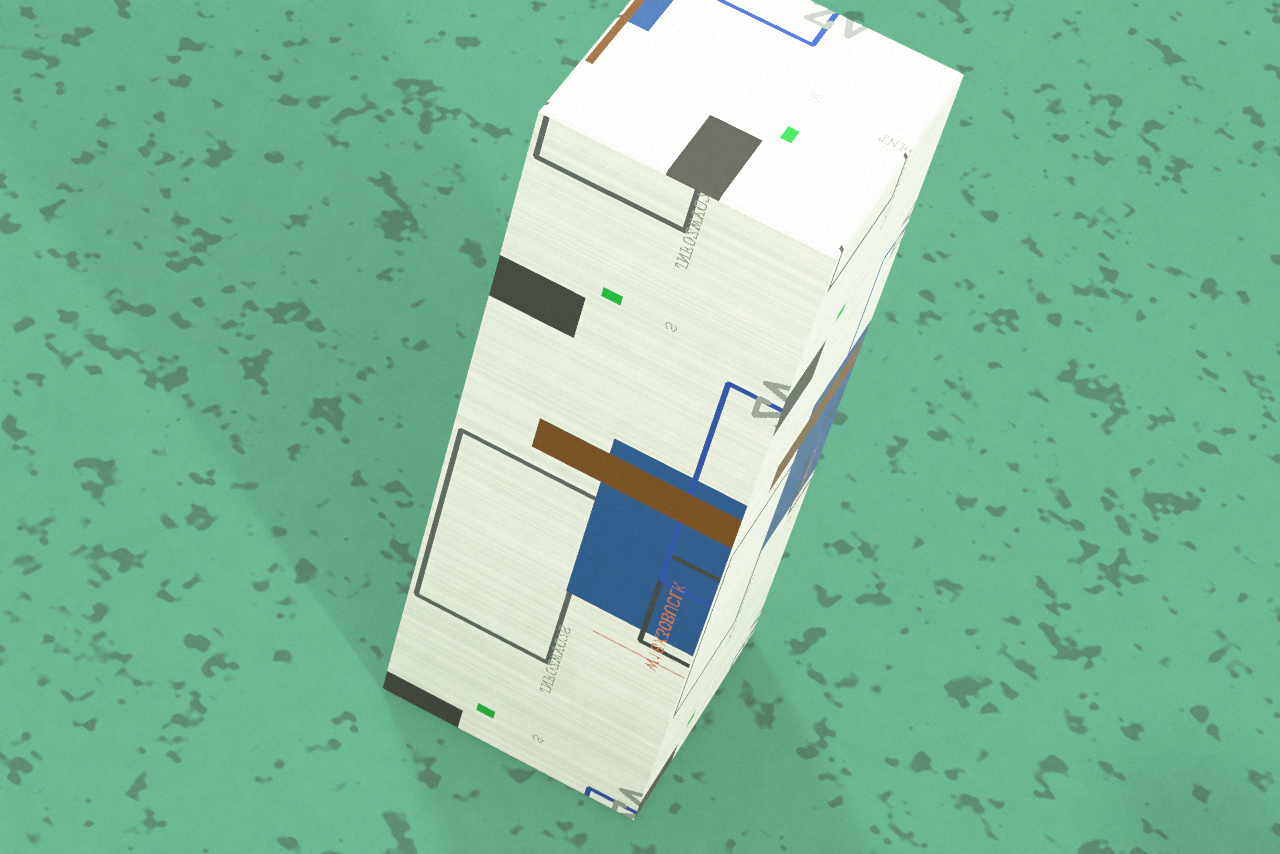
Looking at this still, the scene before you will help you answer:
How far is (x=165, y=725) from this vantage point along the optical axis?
86.3 cm

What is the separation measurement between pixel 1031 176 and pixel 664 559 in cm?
29.1

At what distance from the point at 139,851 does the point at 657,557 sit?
0.447ft

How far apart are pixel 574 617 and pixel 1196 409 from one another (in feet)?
0.809

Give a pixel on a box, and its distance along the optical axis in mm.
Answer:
(659, 375), 782 mm

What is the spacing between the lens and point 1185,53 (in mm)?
1122

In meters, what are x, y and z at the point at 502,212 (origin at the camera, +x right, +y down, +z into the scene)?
(-0.037, -0.058, 1.007)

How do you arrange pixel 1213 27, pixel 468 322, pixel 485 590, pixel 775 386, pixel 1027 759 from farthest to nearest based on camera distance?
pixel 1213 27
pixel 468 322
pixel 1027 759
pixel 485 590
pixel 775 386

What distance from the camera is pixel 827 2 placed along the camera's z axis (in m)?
1.101

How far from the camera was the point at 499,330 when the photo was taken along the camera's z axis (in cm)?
79.5

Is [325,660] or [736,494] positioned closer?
[736,494]

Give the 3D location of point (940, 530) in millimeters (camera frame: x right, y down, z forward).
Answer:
(78, 27, 962)

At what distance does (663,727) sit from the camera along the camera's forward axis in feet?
2.786

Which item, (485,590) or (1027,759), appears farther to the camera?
(1027,759)

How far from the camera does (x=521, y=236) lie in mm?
775

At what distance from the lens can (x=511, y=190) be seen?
1014 millimetres

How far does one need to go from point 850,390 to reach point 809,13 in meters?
0.214

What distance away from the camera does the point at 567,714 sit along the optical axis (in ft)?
2.825
